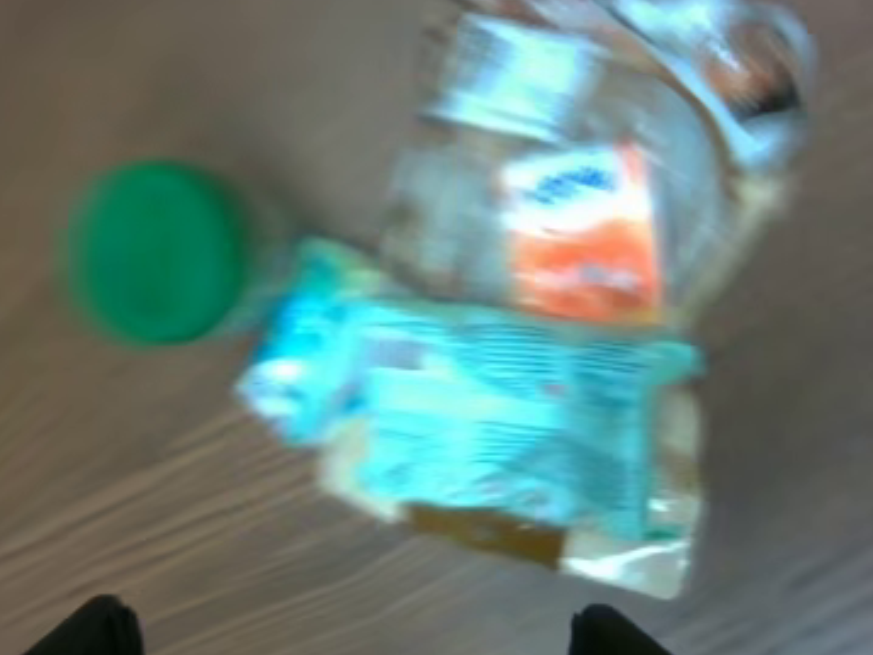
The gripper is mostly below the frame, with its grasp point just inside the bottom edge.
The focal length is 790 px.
How far does the hand have to reach forward to get level with the green lid (mm)? Tell me briefly. Answer: 188 millimetres ahead.
How big is the sideways gap from the hand to the green lid, and which way (mm)? Tell me briefly. Answer: Approximately 73 millimetres to the left.
